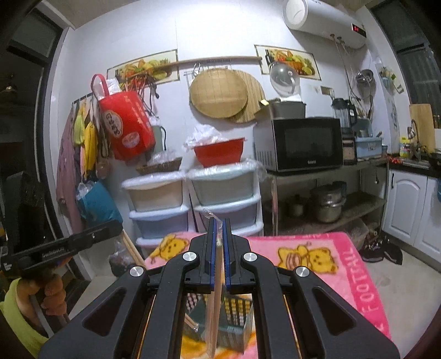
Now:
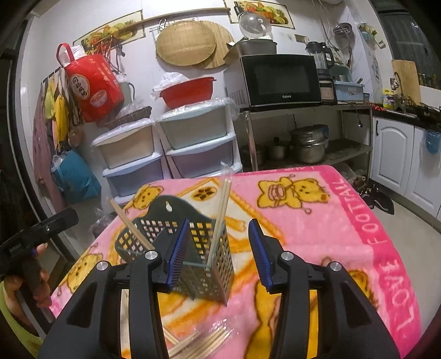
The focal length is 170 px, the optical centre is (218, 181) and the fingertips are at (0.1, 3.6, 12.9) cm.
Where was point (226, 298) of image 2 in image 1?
[244, 348]
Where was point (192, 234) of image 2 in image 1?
[225, 304]
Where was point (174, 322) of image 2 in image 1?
out of view
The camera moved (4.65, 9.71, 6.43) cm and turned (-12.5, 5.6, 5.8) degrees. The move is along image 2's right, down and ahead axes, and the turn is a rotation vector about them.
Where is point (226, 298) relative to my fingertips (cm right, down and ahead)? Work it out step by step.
In image 1: (244, 348)
Lens distortion: too large to triangulate
Estimated depth: about 21.2 cm
Right of the camera: about 1.1 cm
Down from the camera: about 17.6 cm
From the fingertips = (right, down, depth) - fingertips = (1.1, 17.6, 21.2) - (0.1, 3.6, 12.9) = (1.0, 14.0, 8.3) cm
If I closed now, would that point be between the fingertips? no
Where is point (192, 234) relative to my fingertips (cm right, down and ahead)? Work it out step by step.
In image 1: (225, 304)
Lens distortion: too large to triangulate
Estimated depth: about 25.7 cm
Right of the camera: about -4.1 cm
Down from the camera: about 8.4 cm
From the fingertips = (right, down, depth) - fingertips = (-4.1, 8.4, 25.7) - (0.1, 3.6, 12.9) = (-4.2, 4.8, 12.8) cm
If I closed now, would that point be between the fingertips? no
